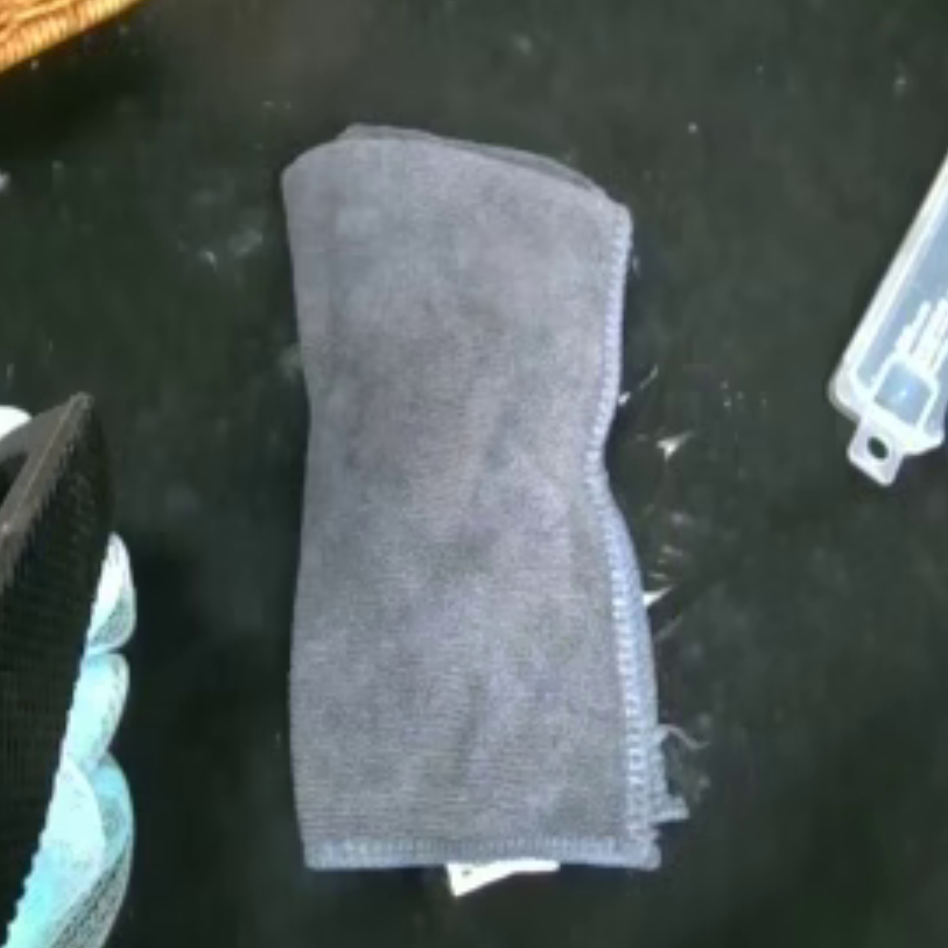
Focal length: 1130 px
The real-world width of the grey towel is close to 3.1 inches.
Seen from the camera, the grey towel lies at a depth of 10.5 inches.
